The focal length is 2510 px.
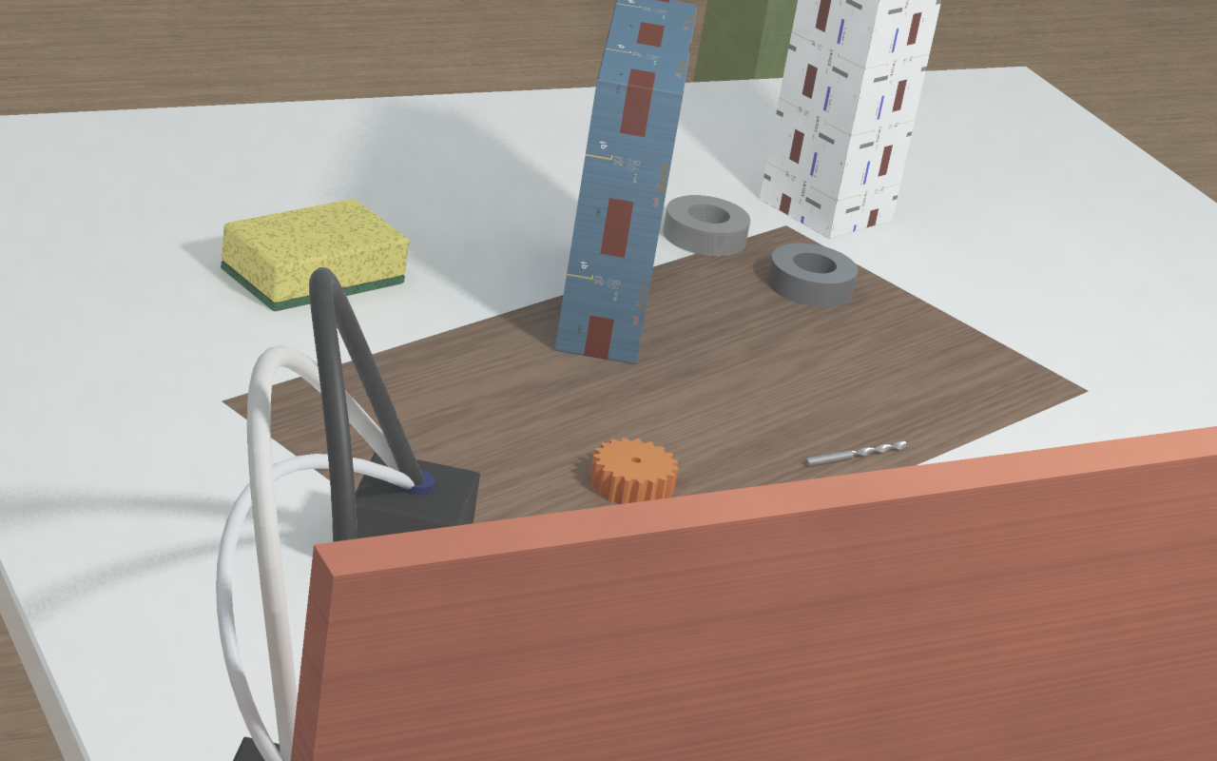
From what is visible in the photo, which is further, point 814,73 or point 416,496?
point 814,73

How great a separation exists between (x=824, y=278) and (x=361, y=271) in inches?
13.08

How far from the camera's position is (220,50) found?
367.3 cm

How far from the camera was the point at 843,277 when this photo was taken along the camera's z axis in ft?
5.855

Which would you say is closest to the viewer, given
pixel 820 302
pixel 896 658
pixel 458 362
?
pixel 896 658

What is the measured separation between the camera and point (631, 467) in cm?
151.3

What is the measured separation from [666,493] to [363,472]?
23.8cm

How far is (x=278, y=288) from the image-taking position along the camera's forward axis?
1.647 metres

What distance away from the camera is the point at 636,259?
1.628 metres

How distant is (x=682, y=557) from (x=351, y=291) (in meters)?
0.804

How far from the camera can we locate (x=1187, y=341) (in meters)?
1.820

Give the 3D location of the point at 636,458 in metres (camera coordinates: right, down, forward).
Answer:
(0.017, 0.047, 1.524)

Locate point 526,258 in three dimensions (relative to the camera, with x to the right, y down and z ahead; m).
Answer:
(-0.058, -0.087, 1.780)

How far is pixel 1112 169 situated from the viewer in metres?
2.086

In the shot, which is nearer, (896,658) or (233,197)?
(896,658)

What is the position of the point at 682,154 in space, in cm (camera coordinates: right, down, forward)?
(5.8, -17.8, 198.2)

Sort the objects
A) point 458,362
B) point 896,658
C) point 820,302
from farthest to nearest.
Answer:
point 820,302, point 458,362, point 896,658

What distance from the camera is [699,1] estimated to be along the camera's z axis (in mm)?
4154

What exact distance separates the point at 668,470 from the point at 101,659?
0.380m

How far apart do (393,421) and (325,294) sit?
8.43 inches

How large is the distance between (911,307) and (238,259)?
482 millimetres

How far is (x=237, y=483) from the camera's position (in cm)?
146.6
